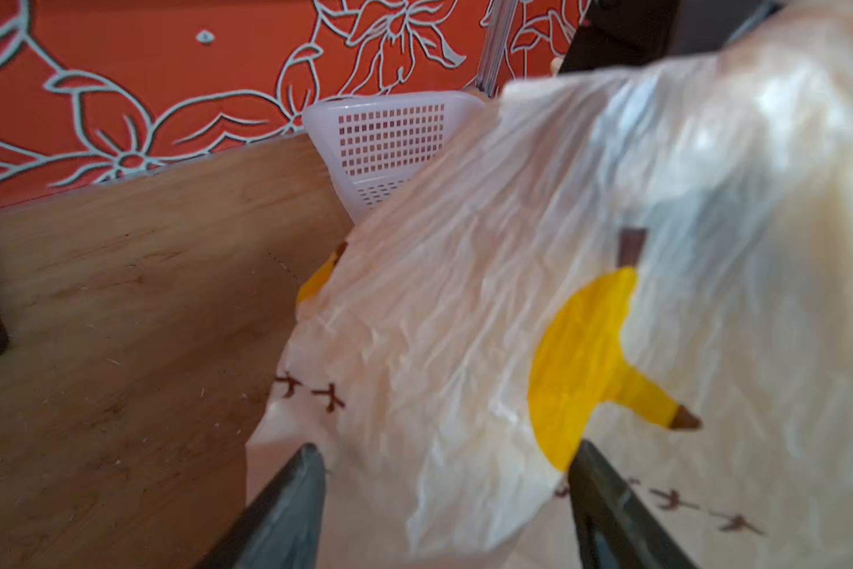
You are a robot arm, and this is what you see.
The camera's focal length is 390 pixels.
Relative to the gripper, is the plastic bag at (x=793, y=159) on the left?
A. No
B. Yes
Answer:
A. No
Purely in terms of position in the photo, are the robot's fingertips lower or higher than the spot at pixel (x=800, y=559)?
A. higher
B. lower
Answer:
A. higher
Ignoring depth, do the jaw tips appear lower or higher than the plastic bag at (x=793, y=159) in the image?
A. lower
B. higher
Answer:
A. lower
